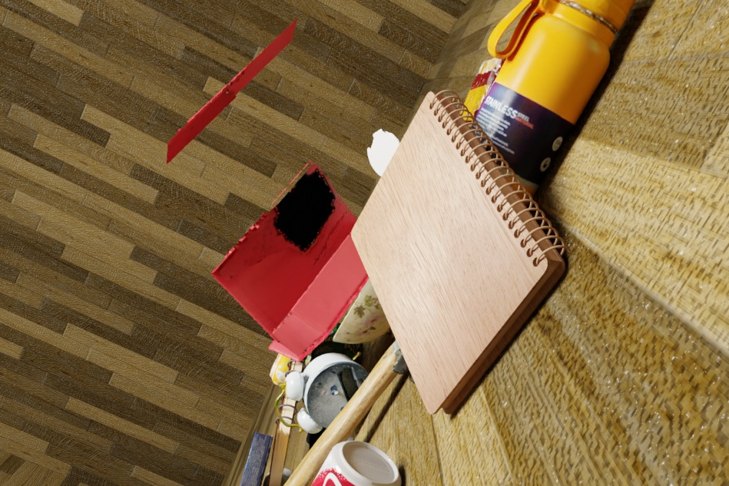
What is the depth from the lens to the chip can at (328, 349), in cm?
103.7
